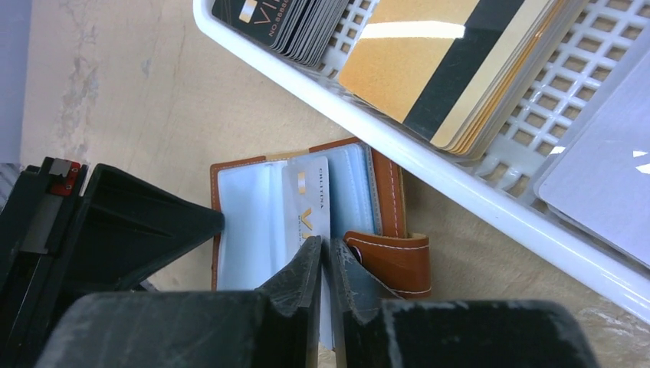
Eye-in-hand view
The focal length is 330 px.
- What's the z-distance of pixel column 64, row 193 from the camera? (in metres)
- ~0.156 m
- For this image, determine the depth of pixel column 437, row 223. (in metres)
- ~0.150 m
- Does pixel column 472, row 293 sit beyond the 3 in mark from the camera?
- yes
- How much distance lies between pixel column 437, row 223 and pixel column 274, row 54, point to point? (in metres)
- ~0.109 m
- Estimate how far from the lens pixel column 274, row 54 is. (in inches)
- ~6.1 in
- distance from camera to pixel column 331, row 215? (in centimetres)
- ~14.5 cm
